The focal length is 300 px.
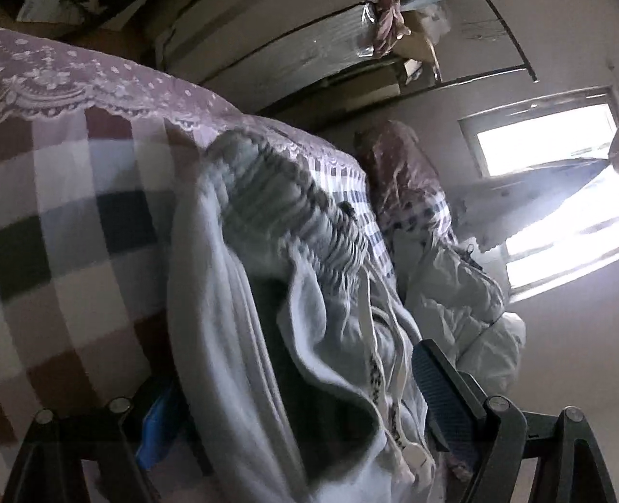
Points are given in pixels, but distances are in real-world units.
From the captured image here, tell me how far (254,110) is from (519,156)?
1289 millimetres

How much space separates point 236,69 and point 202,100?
56.4 centimetres

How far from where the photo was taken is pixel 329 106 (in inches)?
42.38

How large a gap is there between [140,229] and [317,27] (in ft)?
2.468

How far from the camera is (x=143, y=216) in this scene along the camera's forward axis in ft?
0.357

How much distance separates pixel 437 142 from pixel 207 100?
1.264 meters

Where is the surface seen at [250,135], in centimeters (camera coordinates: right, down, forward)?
(-2.9, -5.7, 13.5)

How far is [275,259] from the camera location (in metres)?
0.135

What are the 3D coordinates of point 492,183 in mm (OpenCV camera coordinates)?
(825, -312, 1133)

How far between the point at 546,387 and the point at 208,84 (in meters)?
2.228

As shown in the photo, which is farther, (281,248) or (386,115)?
(386,115)

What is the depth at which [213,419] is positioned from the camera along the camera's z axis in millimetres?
77

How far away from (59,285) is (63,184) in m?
0.037

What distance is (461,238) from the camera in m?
1.238

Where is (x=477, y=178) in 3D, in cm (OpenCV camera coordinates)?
(79.9, -35.7, 123.0)

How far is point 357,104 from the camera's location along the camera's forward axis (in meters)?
1.088

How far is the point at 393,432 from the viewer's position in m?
0.234

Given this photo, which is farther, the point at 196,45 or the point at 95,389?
the point at 196,45

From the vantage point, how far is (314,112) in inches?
43.32

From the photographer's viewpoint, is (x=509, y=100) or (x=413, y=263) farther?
(x=509, y=100)

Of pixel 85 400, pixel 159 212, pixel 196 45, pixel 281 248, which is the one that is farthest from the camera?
pixel 196 45

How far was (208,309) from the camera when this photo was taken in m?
0.089

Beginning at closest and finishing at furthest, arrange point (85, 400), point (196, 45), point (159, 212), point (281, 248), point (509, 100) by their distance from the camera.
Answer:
point (85, 400), point (159, 212), point (281, 248), point (196, 45), point (509, 100)
